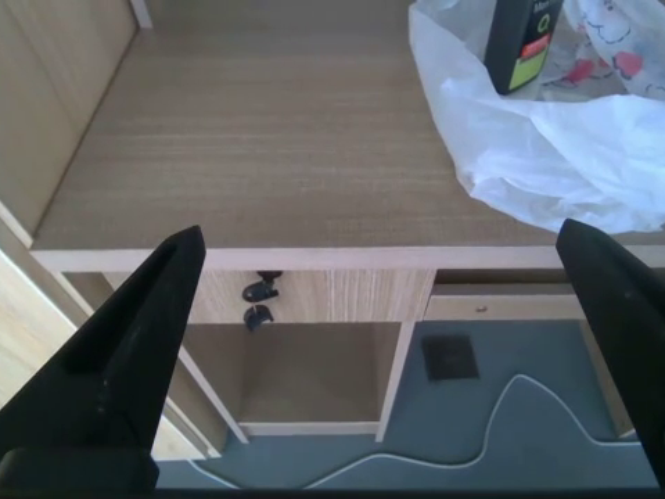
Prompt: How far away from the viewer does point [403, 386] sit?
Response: 95.7 cm

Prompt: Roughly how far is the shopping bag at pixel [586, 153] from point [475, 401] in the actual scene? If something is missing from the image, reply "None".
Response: 77.0 cm

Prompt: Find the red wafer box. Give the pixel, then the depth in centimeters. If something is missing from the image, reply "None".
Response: None

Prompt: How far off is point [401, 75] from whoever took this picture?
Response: 46.7 cm

